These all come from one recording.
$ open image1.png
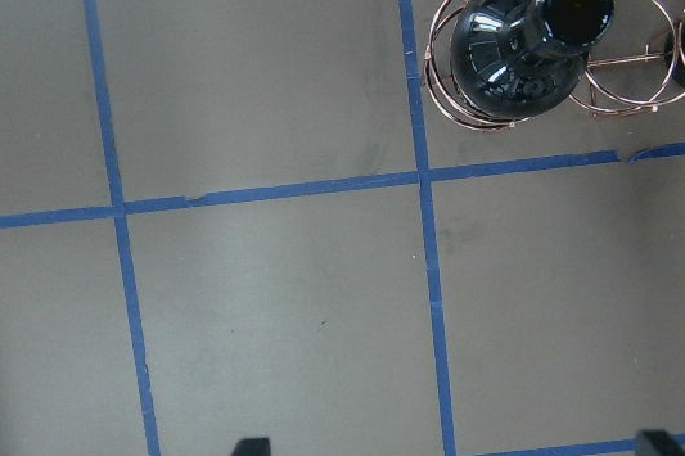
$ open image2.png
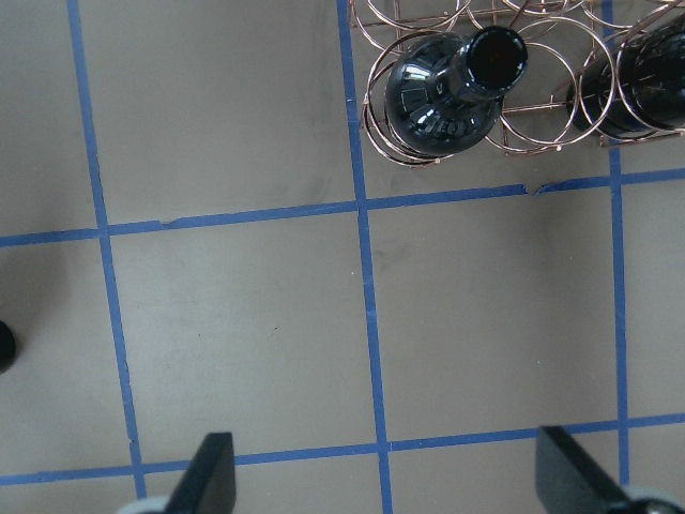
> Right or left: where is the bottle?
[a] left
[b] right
[b] right
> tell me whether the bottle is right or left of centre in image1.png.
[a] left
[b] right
[b] right
